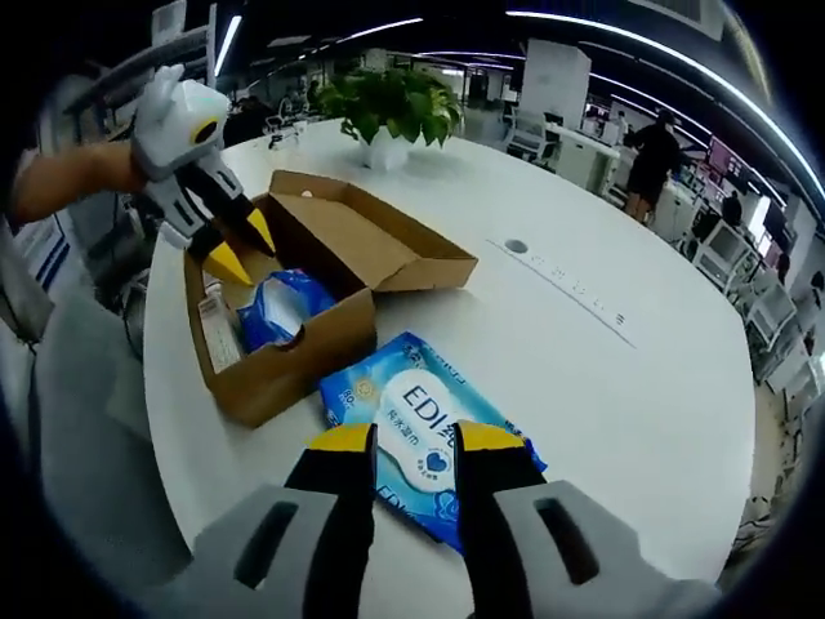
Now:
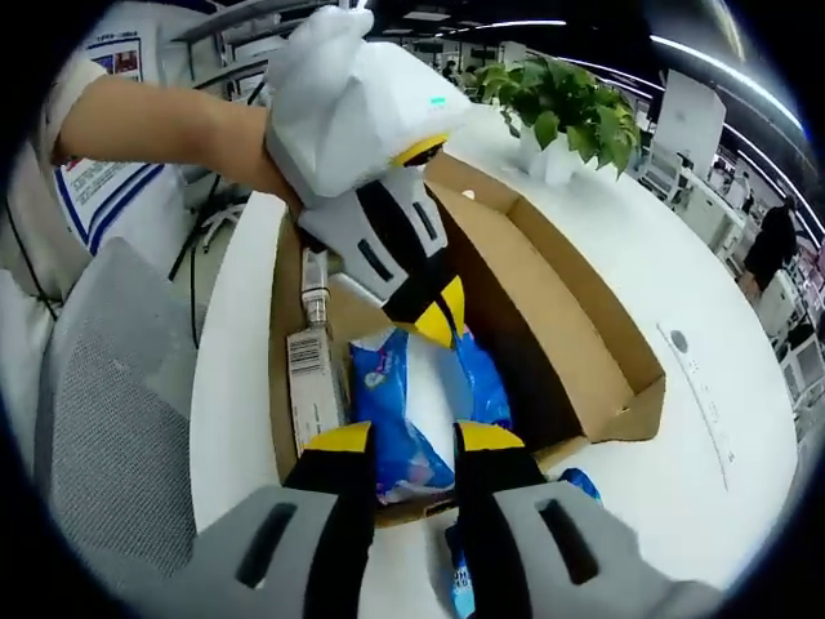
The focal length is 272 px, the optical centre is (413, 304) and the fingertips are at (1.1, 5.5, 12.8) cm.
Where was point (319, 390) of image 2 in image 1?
[219, 323]
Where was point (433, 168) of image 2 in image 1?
[278, 183]
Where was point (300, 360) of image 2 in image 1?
[207, 311]
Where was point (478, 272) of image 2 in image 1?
[303, 234]
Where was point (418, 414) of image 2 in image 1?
[273, 315]
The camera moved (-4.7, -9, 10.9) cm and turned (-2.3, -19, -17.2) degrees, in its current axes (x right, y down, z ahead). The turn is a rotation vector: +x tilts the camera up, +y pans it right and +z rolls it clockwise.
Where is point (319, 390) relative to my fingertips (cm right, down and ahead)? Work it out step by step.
In image 1: (219, 323)
Lens distortion: too large to triangulate
Estimated depth ≈ 15.2 cm
Right of the camera ≈ -5.7 cm
Down from the camera ≈ 5.2 cm
From the fingertips = (right, down, depth) - fingertips = (-5.7, 5.2, 15.2) - (1.1, 5.5, 12.8) = (-6.8, -0.3, 2.4) cm
If I closed now, would that point be between the fingertips? no
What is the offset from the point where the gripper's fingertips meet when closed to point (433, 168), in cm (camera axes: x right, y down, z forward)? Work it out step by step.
In image 1: (278, 183)
Lens distortion: too large to triangulate
Estimated depth ≈ 28.3 cm
Right of the camera ≈ 2.3 cm
Down from the camera ≈ -15.6 cm
From the fingertips = (right, down, depth) - fingertips = (2.3, -15.6, 28.3) - (1.1, 5.5, 12.8) = (1.2, -21.1, 15.5) cm
If I closed now, would that point be between the fingertips? no
